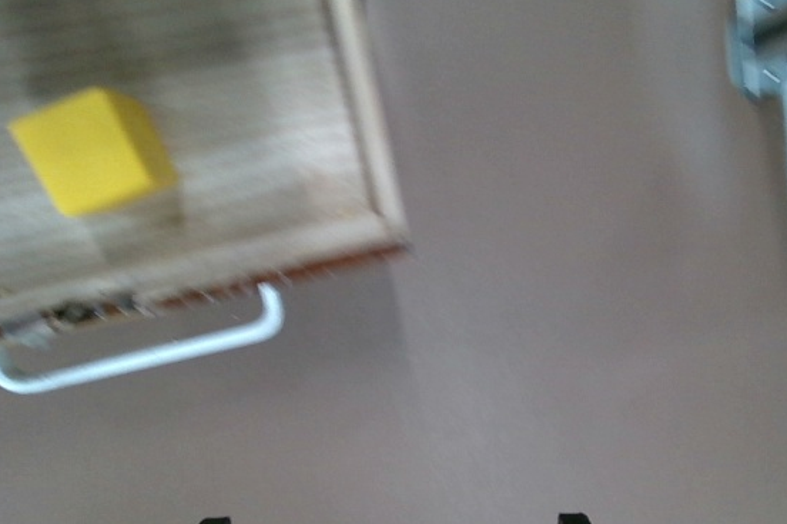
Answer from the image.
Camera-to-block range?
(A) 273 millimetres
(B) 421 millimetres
(A) 273 millimetres

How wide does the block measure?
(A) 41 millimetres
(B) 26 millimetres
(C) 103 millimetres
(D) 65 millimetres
(D) 65 millimetres

